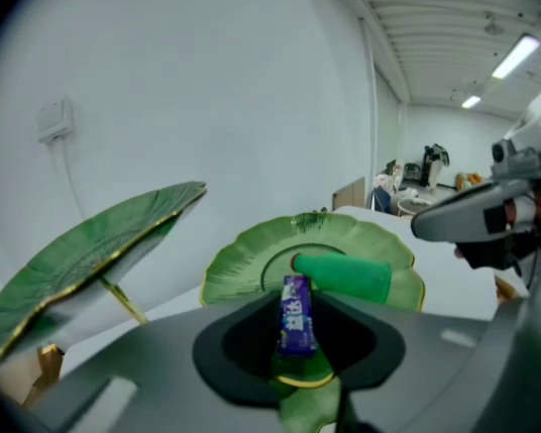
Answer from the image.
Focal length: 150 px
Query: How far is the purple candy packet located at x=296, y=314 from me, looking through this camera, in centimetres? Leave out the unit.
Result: 9.9
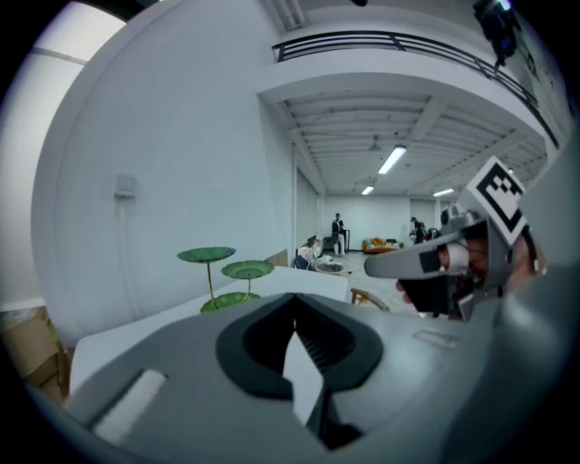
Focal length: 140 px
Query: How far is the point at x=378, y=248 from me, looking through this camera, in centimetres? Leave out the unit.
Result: 497.3
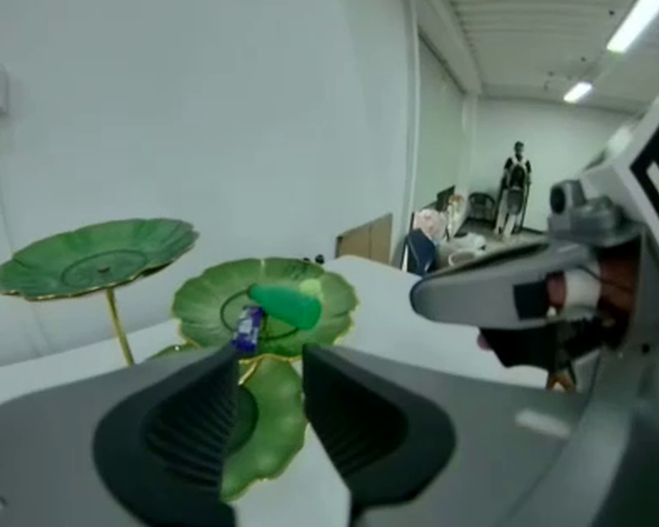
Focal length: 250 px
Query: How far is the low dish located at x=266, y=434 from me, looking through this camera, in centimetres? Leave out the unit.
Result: 27.7
